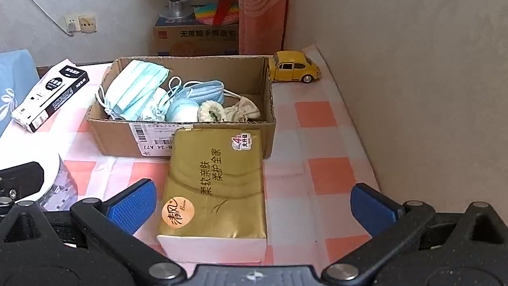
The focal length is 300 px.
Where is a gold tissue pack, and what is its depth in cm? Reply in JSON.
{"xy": [220, 184], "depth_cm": 27.3}
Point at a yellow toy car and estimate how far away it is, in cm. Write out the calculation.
Pixel: (293, 72)
Opposite edges: (294, 81), (296, 50)
Apparent span = √((296 − 294)² + (81 − 50)²) = 31 px
Real span ≈ 5.2 cm
Depth = focal length × real span ÷ apparent span = 300 × 5.2 ÷ 31 = 50.3 cm
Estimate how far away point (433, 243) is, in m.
0.076
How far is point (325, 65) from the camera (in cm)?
55.2
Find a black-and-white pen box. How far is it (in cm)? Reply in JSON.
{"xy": [52, 95], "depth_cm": 43.0}
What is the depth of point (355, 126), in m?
0.431
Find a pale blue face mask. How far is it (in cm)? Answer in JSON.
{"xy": [135, 89], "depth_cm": 34.8}
